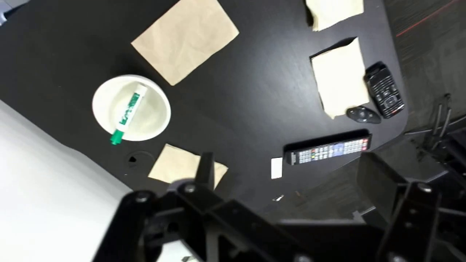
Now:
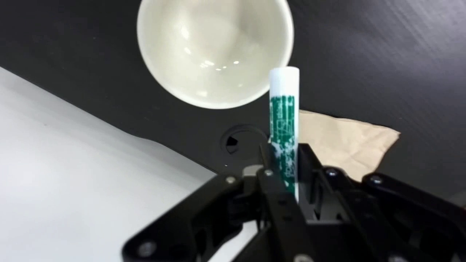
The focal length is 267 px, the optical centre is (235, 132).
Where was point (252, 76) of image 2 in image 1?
[150, 127]
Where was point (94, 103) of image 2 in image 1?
[45, 121]
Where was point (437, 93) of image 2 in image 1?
[245, 150]
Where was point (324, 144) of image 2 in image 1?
[188, 169]
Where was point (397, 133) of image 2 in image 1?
[227, 168]
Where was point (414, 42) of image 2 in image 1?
[233, 125]
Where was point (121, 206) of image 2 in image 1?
[32, 198]
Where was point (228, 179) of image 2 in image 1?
on the gripper
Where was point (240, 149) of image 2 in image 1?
[137, 165]
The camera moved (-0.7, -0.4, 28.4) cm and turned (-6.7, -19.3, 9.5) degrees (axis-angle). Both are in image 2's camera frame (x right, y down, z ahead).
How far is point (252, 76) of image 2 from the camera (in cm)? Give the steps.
Same point in image 1: (150, 127)
Lens distortion: small
Without the rotation = (150, 127) rotated by (6.7, 19.3, -9.5) degrees = (240, 103)
Shift in y = 103 - 76 = 27 px
Pixels from centre = 103 - 132 = -29 px
Depth = (focal length · move down - pixels from centre · move ahead) / shift = (267 · (-0.4) - (-29) · 28.4) / 27 = (-106.8 - (-823.6)) / 27 = 716.8 / 27 = 26.5 cm
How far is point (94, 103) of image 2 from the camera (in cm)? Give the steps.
Same point in image 1: (45, 121)
Lens distortion: small
Without the rotation = (45, 121) rotated by (6.7, 19.3, -9.5) degrees = (155, 114)
Shift in x = 155 - 94 = 61 px
Pixels from centre = 155 - 235 = -80 px
Depth = (focal length · move right - pixels from centre · move ahead) / shift = (267 · (-0.7) - (-80) · 28.4) / 61 = (-186.9 - (-2272)) / 61 = 2085.1 / 61 = 34.2 cm
